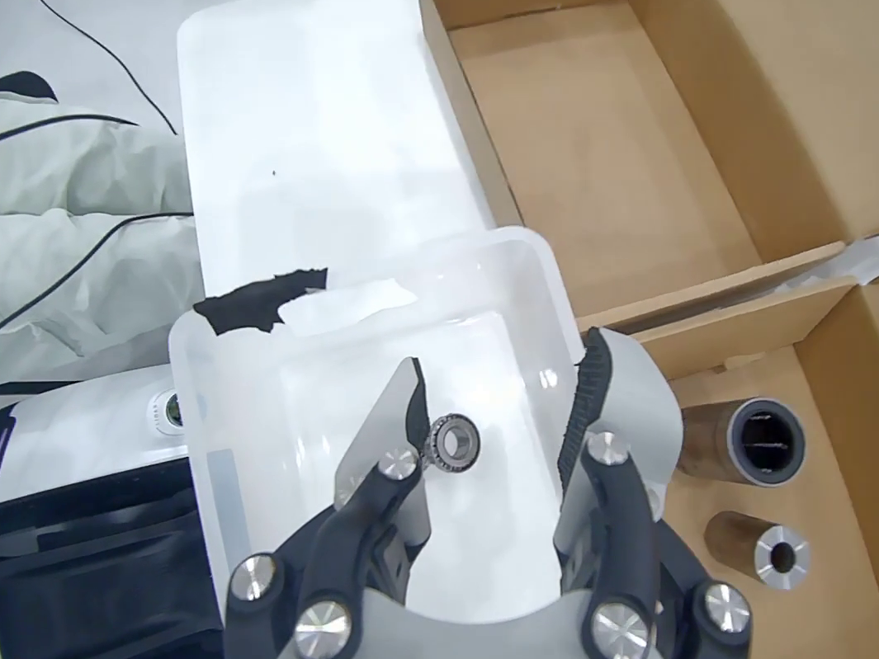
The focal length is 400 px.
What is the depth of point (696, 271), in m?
0.308
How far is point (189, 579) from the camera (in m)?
0.520
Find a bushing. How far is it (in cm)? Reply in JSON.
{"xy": [758, 548], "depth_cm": 22.3}
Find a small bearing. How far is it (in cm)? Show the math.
Pixel: (455, 441)
Endpoints: (447, 472), (461, 415)
Size in the image = sqrt((461 - 447)^2 + (472 - 415)^2) = 59 px
Actual size: about 3.7 cm
Depth = focal length * actual size / size in the image = 400 * 3.7 / 59 = 25.1 cm
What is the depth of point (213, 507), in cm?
17.2
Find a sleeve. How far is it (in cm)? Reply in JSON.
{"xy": [738, 446], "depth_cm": 21.5}
